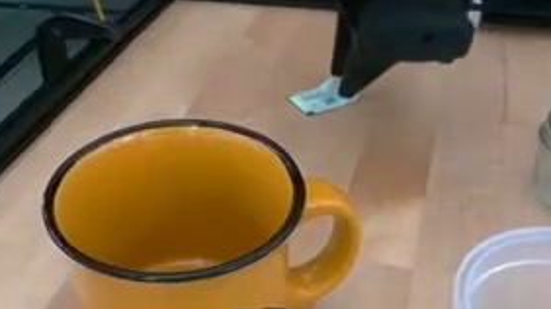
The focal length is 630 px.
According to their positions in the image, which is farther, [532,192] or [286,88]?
[286,88]

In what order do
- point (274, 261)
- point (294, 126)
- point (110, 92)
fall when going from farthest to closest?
point (110, 92) > point (294, 126) > point (274, 261)

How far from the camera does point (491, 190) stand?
1.423 ft

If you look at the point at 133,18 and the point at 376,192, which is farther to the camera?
the point at 133,18

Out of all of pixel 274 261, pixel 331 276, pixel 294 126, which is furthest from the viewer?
pixel 294 126

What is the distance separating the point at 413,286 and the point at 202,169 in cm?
13.7

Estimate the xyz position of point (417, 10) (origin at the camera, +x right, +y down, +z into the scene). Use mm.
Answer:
(85, -87, 418)

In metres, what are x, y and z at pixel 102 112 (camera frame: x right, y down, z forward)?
(-0.142, -0.034, 0.510)

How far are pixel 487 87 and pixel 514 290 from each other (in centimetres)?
27.2

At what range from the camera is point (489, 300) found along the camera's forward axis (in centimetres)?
30.6

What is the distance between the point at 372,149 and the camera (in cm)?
47.2

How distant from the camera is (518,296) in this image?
0.316 metres

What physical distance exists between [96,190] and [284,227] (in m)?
0.096

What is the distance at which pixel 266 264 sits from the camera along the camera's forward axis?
0.243 meters

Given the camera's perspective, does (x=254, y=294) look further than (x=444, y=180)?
No

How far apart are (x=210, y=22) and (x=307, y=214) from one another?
0.420m

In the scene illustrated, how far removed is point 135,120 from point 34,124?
7.9 centimetres

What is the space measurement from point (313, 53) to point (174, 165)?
317 mm

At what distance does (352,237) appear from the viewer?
1.018ft

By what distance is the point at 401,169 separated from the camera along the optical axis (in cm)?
45.2

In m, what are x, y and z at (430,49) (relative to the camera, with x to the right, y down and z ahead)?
(0.094, -0.063, 0.420)

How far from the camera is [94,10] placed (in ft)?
9.561

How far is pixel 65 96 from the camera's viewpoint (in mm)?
515
